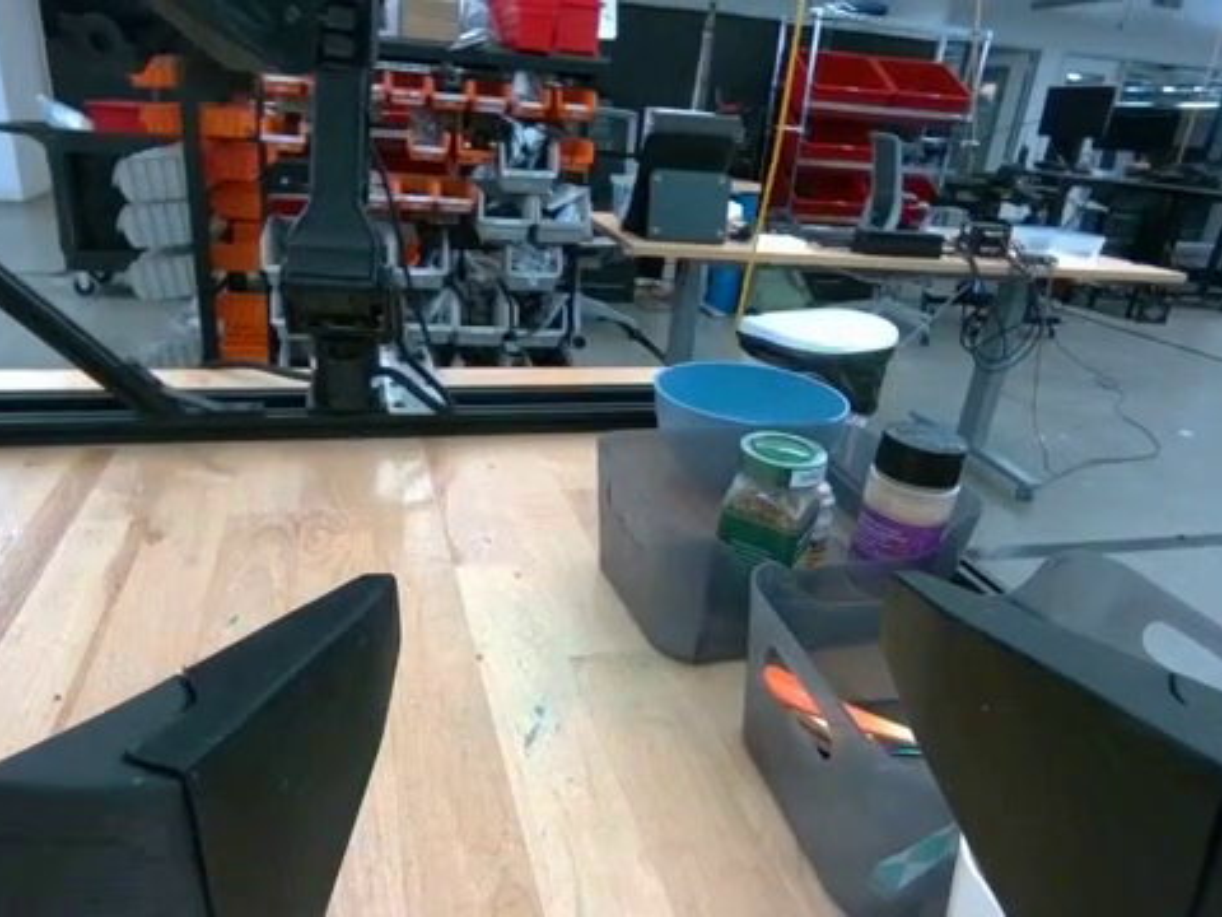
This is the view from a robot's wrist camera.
<question>Please tell me how long the jar at pixel column 912, row 487 is. (Unit: mm) Answer in JSON.</question>
<answer>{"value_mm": 75}</answer>
<question>Give me the width of the jar at pixel column 912, row 487, please. (Unit: mm) Answer in JSON.</question>
<answer>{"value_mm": 46}</answer>
<question>What distance is the jar at pixel column 912, row 487 from the camera at, in mm? Answer in JSON.</question>
<answer>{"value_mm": 438}</answer>
